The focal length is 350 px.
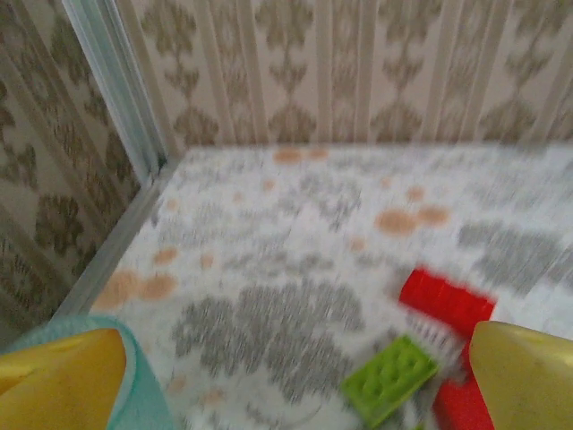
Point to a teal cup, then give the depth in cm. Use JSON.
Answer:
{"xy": [144, 394], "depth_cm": 17.2}

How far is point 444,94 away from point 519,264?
0.778ft

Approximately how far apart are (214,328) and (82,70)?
1.117ft

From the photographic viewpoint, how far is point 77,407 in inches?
2.99

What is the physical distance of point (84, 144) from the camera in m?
0.412

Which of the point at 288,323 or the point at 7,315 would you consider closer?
the point at 288,323

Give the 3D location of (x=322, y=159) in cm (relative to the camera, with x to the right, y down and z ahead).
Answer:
(4.4, -7.5, 46.5)

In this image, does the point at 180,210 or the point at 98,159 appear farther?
the point at 98,159

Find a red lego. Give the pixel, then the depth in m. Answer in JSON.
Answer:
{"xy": [445, 300], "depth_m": 0.262}

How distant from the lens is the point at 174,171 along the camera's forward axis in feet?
1.608

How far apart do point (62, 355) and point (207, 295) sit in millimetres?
239

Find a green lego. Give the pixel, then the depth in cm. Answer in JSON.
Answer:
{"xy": [389, 379], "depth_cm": 23.1}

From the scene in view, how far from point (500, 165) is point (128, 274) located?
0.439 m

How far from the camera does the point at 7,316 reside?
1.033 ft

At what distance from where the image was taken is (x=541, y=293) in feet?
0.930

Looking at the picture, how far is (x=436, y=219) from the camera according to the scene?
0.358 meters

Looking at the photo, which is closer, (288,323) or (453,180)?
(288,323)

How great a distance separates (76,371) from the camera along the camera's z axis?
0.076 m

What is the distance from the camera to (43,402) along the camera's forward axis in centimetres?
6.6

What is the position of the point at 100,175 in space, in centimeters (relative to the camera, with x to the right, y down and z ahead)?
(-23.9, -5.1, 43.9)
